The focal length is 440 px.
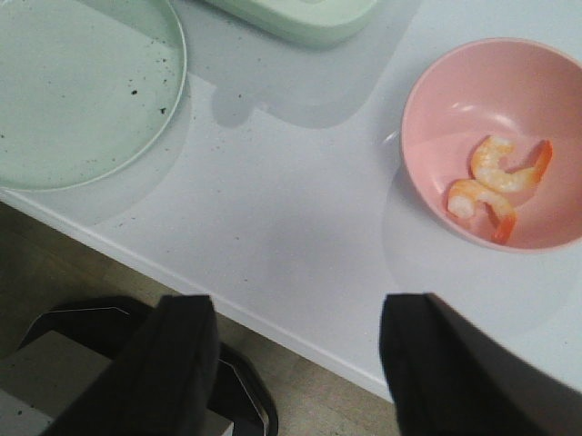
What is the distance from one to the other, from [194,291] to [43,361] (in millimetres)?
603

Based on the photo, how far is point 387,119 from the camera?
1.083ft

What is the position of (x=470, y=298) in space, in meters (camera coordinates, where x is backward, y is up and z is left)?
(-0.298, -0.060, -0.117)

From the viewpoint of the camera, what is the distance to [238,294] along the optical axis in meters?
0.296

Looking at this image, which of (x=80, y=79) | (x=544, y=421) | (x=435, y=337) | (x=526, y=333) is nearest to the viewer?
(x=544, y=421)

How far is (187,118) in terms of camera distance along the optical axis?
1.070 feet

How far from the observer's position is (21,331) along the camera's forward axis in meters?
1.036

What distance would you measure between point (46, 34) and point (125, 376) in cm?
34.2

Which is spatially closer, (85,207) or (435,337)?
(435,337)

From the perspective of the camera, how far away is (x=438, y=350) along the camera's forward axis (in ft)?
0.291

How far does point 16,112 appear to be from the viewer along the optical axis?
0.322m

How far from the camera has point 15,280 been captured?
41.94 inches

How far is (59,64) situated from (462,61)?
0.284 meters

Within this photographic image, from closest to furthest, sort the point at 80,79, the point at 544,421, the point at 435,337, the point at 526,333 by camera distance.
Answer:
the point at 544,421, the point at 435,337, the point at 526,333, the point at 80,79

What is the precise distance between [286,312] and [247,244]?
0.053 metres

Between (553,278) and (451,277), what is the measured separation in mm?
69

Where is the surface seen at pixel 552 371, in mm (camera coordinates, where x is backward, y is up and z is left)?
(-287, -105, -165)

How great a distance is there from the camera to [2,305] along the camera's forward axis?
1.050 meters

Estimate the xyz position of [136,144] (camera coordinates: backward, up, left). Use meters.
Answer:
(-0.316, 0.045, 0.112)

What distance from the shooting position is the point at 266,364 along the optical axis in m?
1.016

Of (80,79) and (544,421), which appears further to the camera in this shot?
(80,79)

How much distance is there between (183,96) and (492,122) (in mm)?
222
